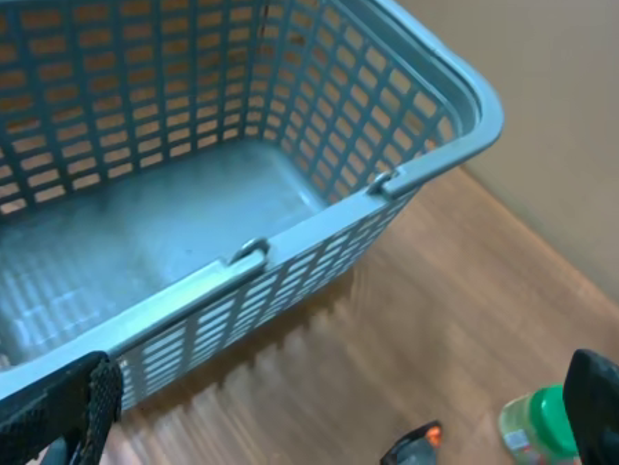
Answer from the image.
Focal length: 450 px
how far do the fingers have to go forward to get to the jar seen at [538, 424]
Roughly is fine.
about 23cm
how far do the fingers have to go forward to get to the basket seen at [425, 106]
Roughly is fine.
about 35cm
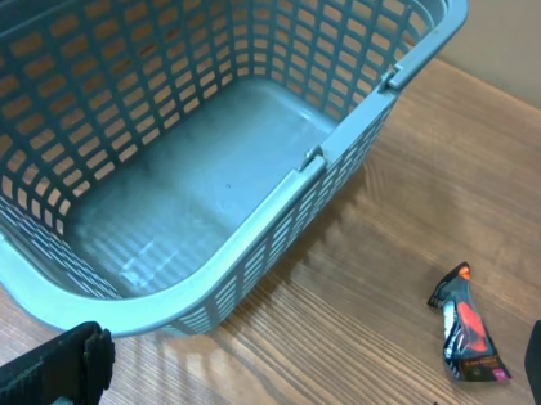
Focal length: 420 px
how far do the fingers have to go forward to get to the red-black wrapper
Roughly is fine.
about 29cm
